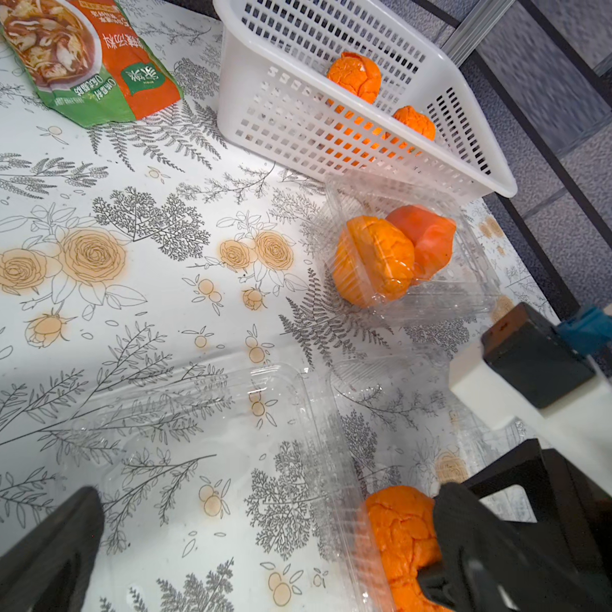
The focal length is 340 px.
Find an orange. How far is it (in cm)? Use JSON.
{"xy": [373, 240], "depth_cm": 28.8}
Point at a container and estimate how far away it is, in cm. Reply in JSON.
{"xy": [288, 116], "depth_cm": 30.4}
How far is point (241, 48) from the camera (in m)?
0.254
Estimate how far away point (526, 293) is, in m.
0.518
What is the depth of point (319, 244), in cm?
34.3
